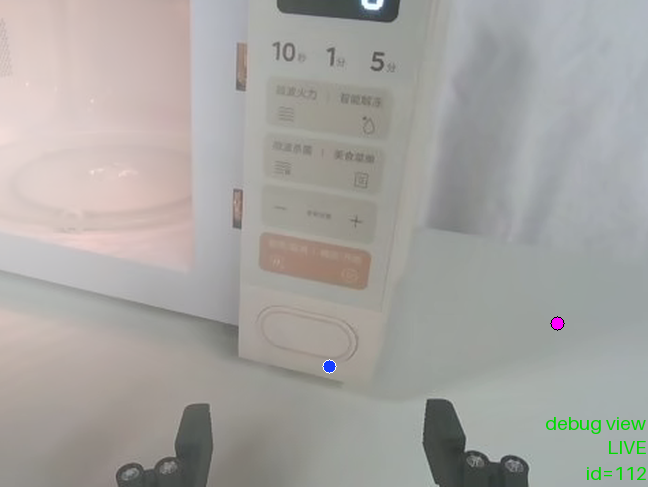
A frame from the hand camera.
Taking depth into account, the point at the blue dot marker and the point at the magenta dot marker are 20.7 centimetres apart.
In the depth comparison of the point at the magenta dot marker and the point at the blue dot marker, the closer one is the point at the blue dot marker.
